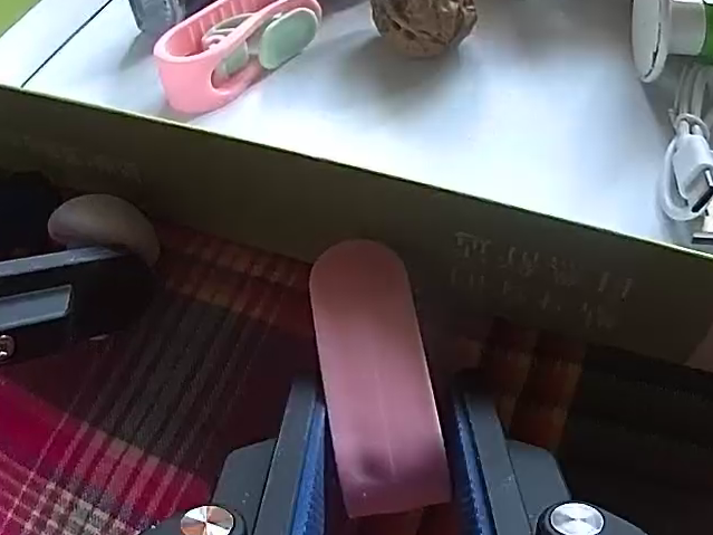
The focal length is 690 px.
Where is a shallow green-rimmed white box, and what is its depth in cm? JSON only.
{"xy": [507, 161], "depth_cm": 16.7}
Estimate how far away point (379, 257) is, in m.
0.123
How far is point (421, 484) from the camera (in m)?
0.103
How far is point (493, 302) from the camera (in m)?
0.133
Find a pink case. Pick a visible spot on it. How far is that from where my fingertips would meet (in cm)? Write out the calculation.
Where the fingertips would meet: pixel (387, 408), depth ≈ 12.9 cm
Pink case: pixel (388, 448), depth ≈ 10.4 cm
Ahead = object depth − fingertip depth = 10.4 − 12.9 = -2.5 cm
Right of the fingertips ≈ 0.0 cm
Down from the fingertips ≈ 0.0 cm
Total distance = √(ahead² + right² + down²) = √((-2.5)² + 0.0² + 0.0²) = 2.5 cm
